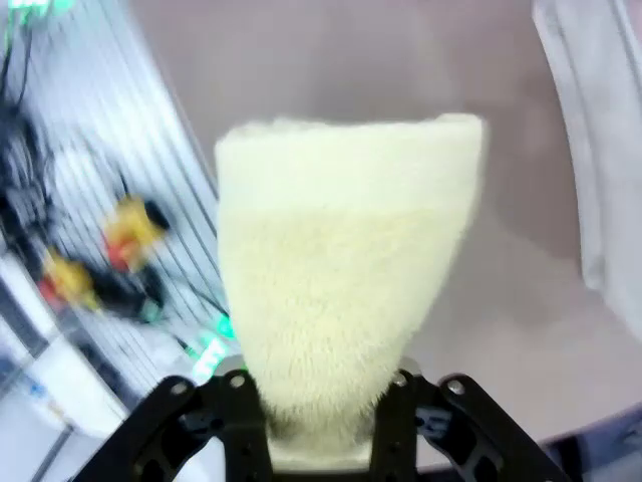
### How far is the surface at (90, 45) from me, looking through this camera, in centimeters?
Roughly 40 centimeters from the viewpoint.

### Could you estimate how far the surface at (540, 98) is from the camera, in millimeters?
Approximately 245 millimeters.

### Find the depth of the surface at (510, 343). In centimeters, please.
36 centimeters or so.

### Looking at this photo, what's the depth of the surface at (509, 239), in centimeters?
Somewhere near 31 centimeters.

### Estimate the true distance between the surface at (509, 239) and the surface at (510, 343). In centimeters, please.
Looks like 13 centimeters.

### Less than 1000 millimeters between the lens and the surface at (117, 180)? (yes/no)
yes

